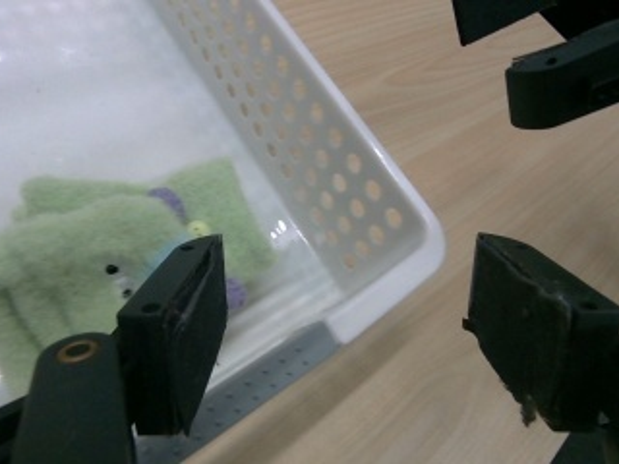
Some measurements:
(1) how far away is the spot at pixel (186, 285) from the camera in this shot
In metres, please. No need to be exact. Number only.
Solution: 0.08
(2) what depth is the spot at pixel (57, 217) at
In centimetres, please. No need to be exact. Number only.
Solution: 15
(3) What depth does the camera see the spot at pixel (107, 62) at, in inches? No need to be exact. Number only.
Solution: 10
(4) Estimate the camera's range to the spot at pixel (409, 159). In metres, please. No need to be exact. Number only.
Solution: 0.29
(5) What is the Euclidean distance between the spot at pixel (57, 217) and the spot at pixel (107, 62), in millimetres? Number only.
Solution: 147
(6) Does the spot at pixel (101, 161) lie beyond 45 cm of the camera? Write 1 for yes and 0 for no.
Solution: 0
